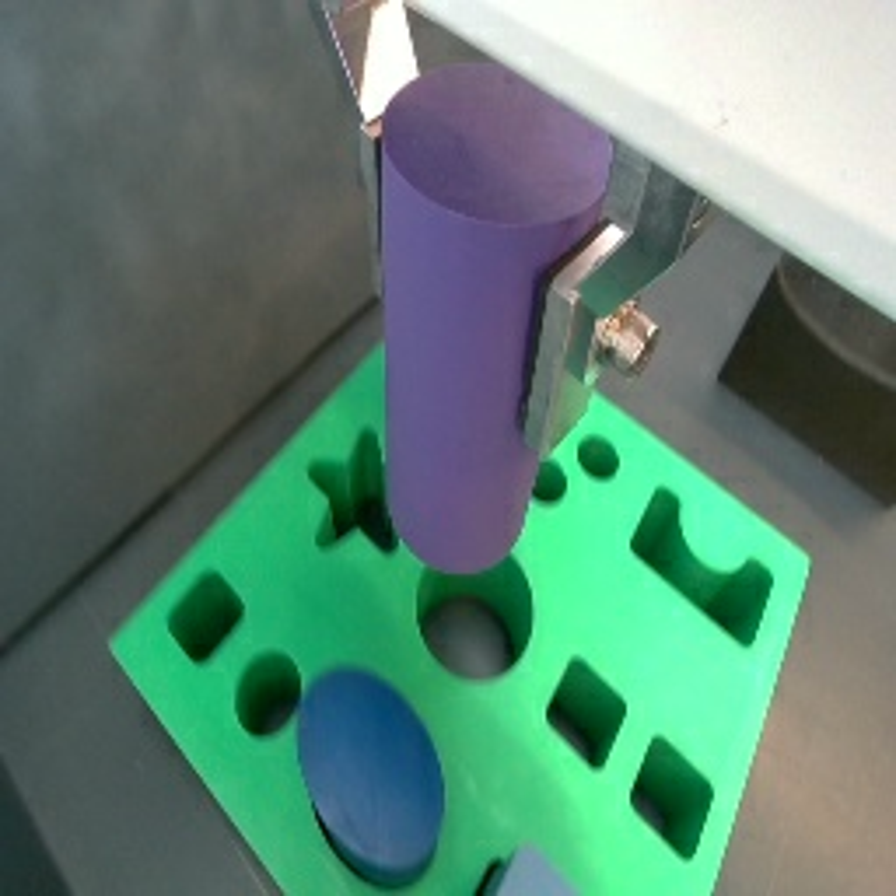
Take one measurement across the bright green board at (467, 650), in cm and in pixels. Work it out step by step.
Physical size ≈ 26.3 cm
Opposite edges: (160, 588), (764, 710)
Apparent size = √((764 - 160)² + (710 - 588)²) = 616 px
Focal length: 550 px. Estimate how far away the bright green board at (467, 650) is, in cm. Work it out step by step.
Depth = focal length × physical size / apparent size = 550 × 26.3 / 616 = 23.5 cm
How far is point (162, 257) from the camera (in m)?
0.306
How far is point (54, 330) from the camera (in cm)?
27.6
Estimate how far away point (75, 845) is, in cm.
23.7
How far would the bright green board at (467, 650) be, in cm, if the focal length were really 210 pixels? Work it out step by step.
Depth = focal length × physical size / apparent size = 210 × 26.3 / 616 = 9.0 cm
